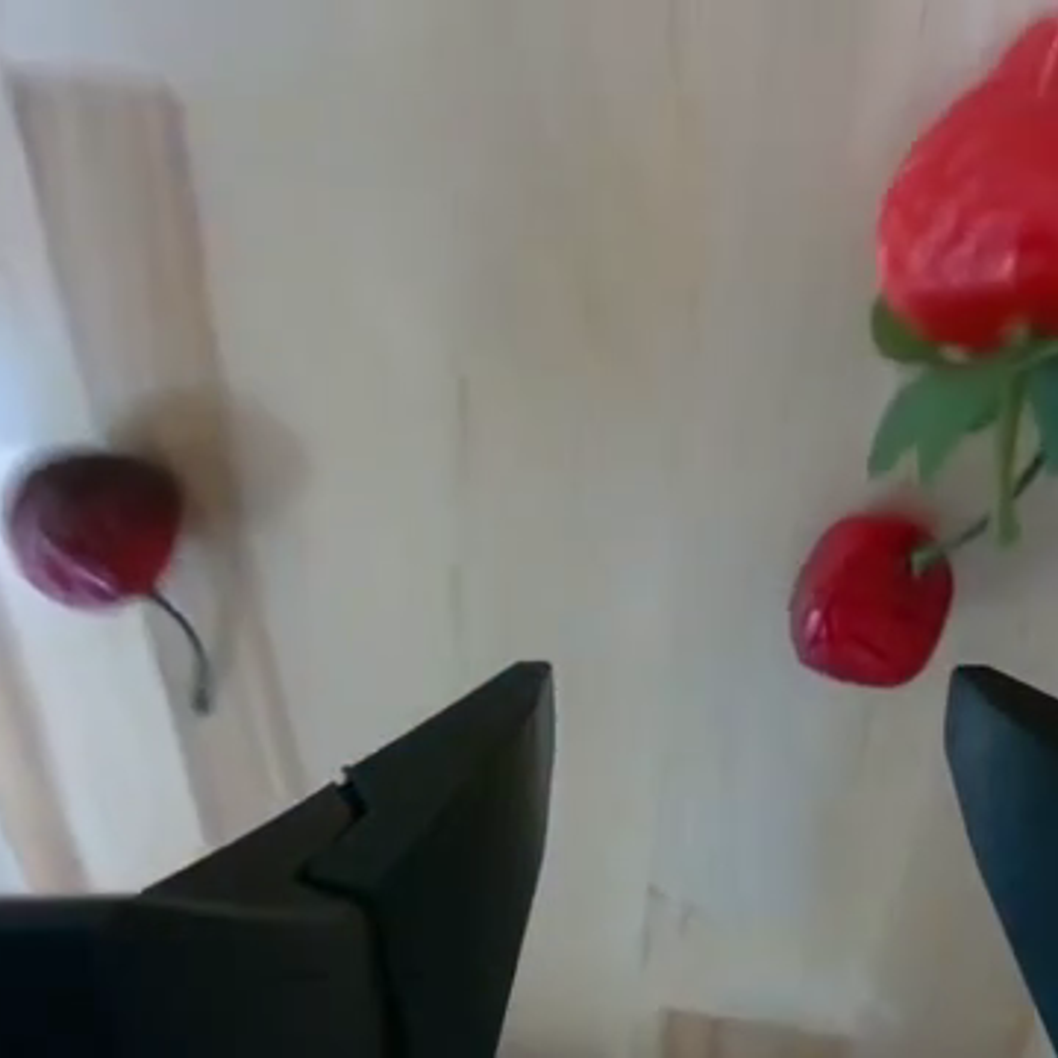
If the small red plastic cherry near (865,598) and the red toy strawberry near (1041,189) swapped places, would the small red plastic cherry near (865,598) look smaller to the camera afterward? no
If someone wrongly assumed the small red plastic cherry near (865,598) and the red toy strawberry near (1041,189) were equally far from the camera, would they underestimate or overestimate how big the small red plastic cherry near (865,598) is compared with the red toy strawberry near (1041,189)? underestimate
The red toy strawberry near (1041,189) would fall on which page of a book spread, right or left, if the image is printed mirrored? left
